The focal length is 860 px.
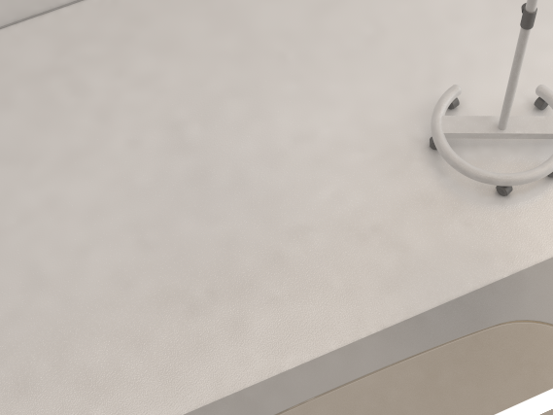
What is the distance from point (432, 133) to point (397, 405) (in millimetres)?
1484

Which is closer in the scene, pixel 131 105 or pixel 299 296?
pixel 299 296

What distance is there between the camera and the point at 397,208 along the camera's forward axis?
10.9 feet

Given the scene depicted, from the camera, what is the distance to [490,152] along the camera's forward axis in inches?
136

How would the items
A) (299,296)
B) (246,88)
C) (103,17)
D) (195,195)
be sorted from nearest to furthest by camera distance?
(299,296) → (195,195) → (246,88) → (103,17)

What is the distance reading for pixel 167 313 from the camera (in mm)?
3172

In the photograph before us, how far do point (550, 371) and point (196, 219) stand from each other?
1.61m

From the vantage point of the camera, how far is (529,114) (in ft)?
11.6

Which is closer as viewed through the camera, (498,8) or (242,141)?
(242,141)

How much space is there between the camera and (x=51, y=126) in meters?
3.69

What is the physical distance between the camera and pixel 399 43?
378 cm

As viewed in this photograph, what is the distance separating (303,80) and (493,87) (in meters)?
0.80

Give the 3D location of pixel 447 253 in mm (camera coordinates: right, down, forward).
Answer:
(640, 171, 3211)

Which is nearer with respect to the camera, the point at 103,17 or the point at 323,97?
the point at 323,97

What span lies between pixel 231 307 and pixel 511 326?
3.92 feet

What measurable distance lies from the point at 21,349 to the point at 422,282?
1485 mm

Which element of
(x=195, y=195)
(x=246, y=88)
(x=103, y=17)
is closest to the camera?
(x=195, y=195)

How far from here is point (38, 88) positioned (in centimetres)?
381

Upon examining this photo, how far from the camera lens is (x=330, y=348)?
305cm

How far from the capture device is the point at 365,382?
7.26 feet

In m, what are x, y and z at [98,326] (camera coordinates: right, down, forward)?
(-0.65, 0.44, 3.17)

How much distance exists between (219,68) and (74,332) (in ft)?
4.37

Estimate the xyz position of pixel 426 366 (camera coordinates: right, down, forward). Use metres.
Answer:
(0.39, 0.41, 2.22)
